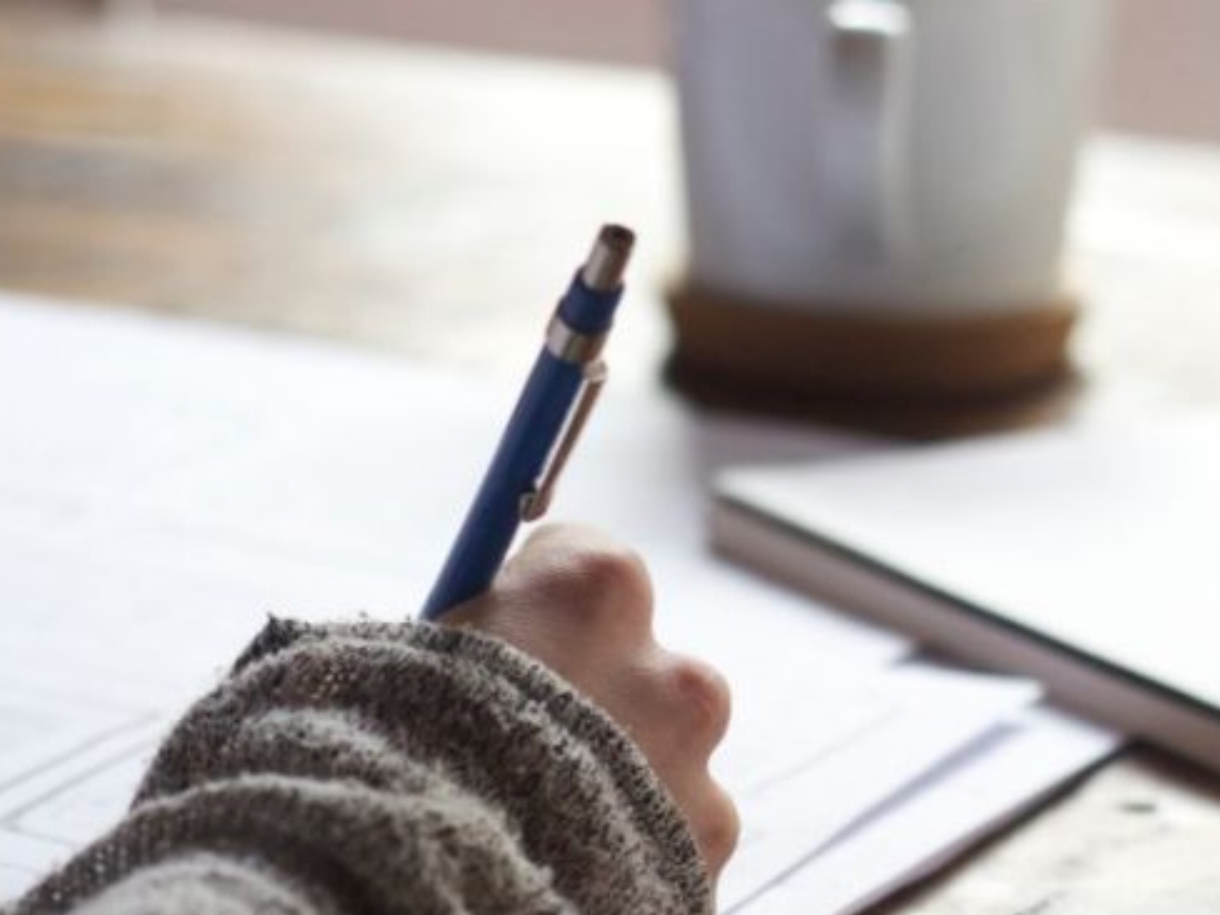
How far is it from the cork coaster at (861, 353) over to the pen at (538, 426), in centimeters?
About 33.5 centimeters.
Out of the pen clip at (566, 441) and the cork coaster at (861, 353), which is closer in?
The pen clip.
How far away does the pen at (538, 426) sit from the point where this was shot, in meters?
About 0.675 meters.
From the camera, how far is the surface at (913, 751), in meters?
About 0.761 meters.
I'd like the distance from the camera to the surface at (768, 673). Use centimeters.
About 80.5 centimeters.
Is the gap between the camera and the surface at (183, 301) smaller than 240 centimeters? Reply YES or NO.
YES.
